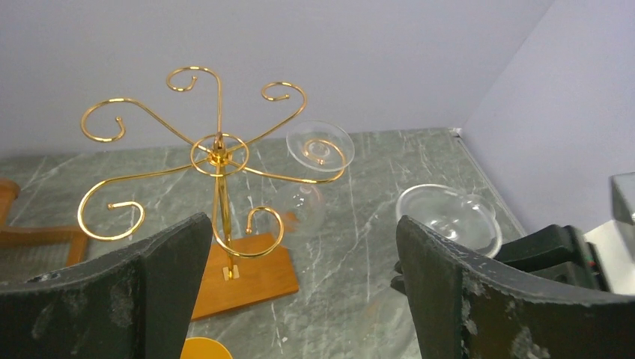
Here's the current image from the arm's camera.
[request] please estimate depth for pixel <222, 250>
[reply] 574 millimeters
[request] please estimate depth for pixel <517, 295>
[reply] 61 millimeters
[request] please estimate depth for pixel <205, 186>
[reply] 672 millimeters
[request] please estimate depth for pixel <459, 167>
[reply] 854 millimeters
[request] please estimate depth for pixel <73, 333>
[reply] 65 millimeters
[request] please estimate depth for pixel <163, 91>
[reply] 620 millimeters
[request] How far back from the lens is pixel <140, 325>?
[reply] 89 millimeters
